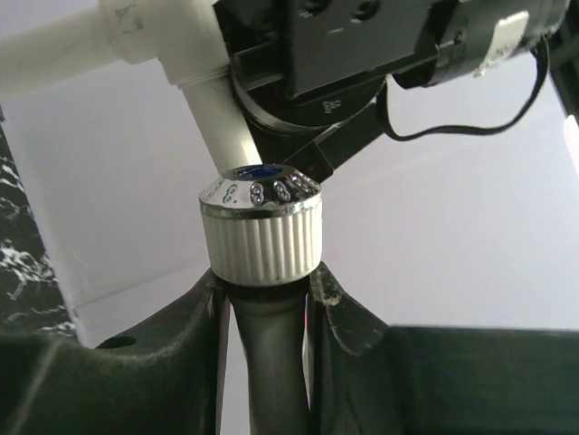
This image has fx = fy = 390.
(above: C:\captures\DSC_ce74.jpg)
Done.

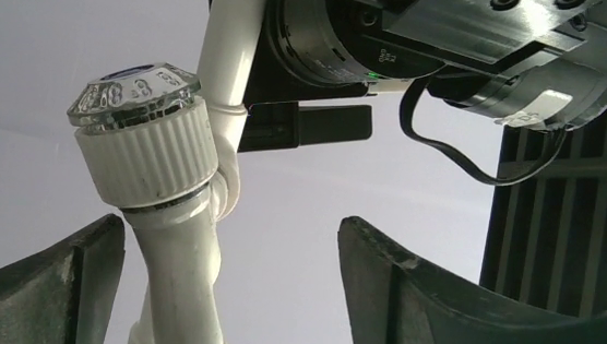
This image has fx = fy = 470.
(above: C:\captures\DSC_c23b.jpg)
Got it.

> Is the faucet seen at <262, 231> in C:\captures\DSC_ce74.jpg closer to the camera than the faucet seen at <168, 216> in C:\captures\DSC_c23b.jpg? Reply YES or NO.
YES.
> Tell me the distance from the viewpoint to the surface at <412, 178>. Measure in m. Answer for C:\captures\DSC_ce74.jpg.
Roughly 0.708 m.
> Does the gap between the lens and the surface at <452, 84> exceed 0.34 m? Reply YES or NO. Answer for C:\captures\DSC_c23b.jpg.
NO.
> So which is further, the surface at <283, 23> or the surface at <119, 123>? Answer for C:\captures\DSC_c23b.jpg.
The surface at <283, 23>.
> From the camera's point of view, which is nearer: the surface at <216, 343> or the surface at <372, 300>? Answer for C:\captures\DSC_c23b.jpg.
The surface at <372, 300>.
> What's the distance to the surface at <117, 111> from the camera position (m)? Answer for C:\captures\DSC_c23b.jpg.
Roughly 0.116 m.
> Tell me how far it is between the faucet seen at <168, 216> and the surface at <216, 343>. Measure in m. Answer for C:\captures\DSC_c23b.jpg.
Roughly 0.038 m.
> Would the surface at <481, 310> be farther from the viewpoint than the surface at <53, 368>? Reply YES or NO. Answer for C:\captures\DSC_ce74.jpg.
YES.
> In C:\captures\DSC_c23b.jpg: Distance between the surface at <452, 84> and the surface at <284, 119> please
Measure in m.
Roughly 0.109 m.
